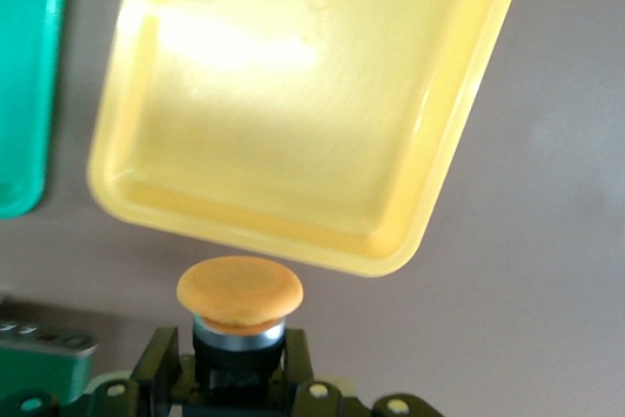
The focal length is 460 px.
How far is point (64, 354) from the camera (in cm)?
31.8
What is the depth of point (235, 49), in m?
0.344
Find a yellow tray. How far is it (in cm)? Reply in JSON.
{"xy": [302, 48], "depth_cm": 34.9}
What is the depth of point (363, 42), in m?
0.353
